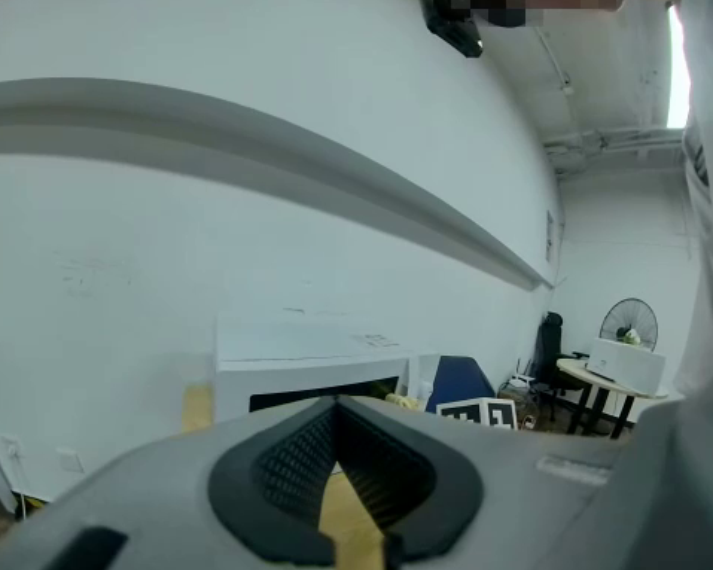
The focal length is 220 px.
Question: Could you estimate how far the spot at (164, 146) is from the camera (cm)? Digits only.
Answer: 43.2

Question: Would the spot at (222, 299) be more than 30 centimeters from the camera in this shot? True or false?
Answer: true

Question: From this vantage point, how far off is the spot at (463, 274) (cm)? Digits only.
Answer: 129.4

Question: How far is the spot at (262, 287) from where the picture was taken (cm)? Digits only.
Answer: 64.6

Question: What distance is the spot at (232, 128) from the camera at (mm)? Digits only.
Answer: 503

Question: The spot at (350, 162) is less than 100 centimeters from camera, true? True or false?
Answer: true

